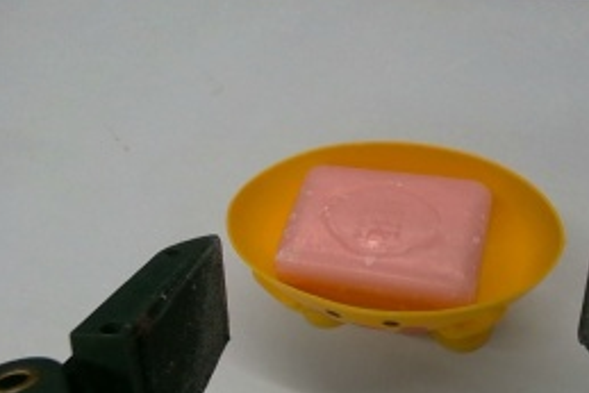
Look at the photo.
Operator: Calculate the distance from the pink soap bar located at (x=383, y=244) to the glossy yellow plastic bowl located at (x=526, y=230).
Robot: 0.054 m
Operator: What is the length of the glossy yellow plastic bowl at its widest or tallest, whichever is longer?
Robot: 0.124 m
